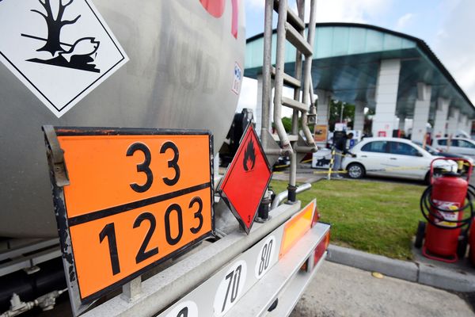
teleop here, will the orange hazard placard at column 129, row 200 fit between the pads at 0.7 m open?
Yes
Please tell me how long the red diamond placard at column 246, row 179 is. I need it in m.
Approx. 0.344 m
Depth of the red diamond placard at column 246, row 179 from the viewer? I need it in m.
Approx. 1.035 m
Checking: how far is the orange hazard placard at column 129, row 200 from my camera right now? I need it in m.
Approx. 0.716 m
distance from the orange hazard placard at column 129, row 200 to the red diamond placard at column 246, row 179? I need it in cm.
Approx. 42.2 cm
